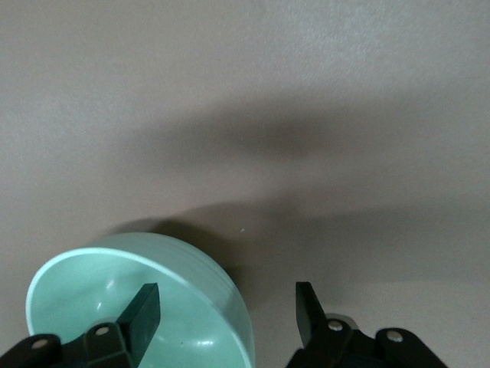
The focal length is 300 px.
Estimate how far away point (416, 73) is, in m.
0.129
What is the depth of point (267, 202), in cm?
16.9
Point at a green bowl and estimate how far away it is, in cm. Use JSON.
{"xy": [86, 287], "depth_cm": 18.9}
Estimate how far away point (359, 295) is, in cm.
17.4
